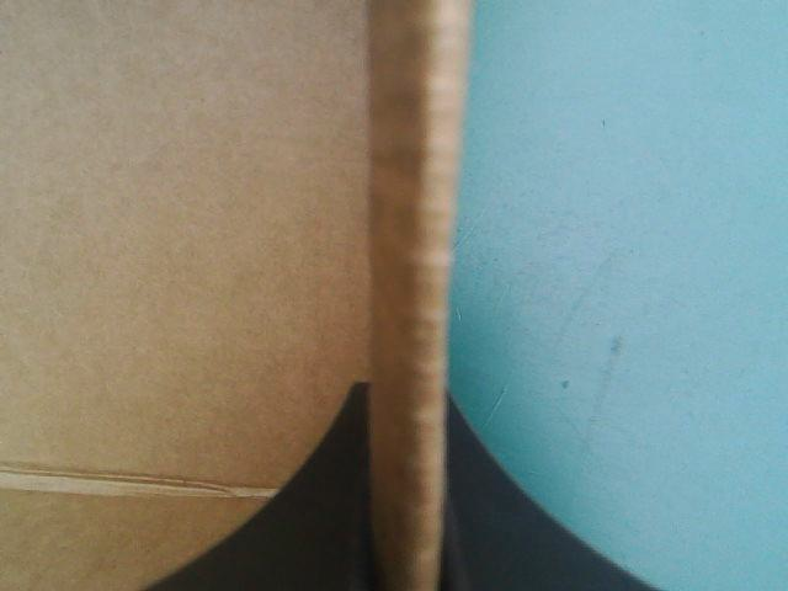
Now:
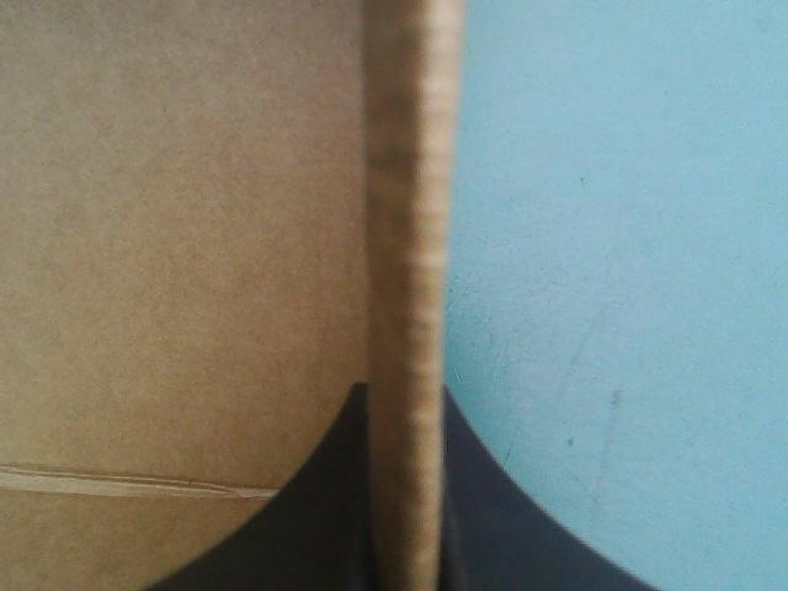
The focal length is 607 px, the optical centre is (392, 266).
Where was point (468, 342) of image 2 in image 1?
[472, 282]
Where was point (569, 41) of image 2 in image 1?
out of view
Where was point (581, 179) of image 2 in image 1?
[602, 121]
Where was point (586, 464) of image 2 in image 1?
[579, 407]
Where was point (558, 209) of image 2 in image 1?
[575, 152]
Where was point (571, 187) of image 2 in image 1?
[591, 129]
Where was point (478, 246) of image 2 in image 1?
[489, 187]
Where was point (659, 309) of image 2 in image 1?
[670, 258]
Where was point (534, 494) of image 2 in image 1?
[525, 431]
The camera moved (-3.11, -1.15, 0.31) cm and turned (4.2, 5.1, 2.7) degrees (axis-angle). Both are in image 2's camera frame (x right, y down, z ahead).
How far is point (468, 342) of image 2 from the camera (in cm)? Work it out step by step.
In image 1: (472, 282)
Lens distortion: small
With the camera's turn undone = (472, 282) rotated by (-4.2, -5.1, -2.7) degrees = (419, 324)
Parallax in x = 419 - 468 = -49 px
Pixels from centre = 419 - 392 = 27 px
Depth = (focal length * move right - pixels from centre * move ahead) / parallax = (607 * (-3.11) - 27 * 0.31) / (-49) = (-1887.77 - 8.37) / (-49) = -1896.14 / (-49) = 38.7 cm
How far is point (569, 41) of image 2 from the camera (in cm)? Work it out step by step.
In image 1: out of view, so can't triangulate
Estimated depth ~ 44.8 cm
